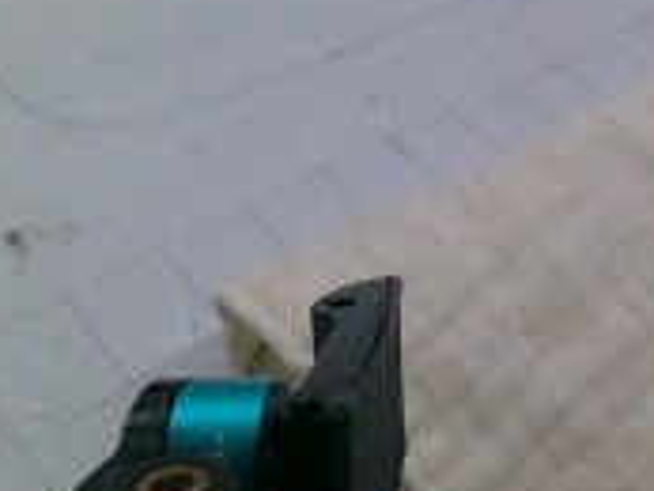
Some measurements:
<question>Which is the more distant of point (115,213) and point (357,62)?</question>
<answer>point (357,62)</answer>
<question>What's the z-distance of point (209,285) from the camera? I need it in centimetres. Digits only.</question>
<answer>16.3</answer>
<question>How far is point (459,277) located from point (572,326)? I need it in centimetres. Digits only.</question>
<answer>2.5</answer>
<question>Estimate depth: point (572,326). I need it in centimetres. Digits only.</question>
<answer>15.6</answer>
